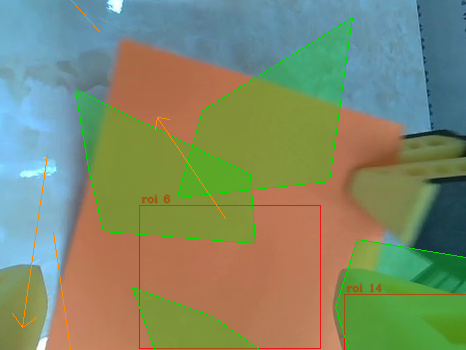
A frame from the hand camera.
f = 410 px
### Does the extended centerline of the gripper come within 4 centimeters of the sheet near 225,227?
nope

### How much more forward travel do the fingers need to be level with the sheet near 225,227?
Estimated 9.8 centimeters.

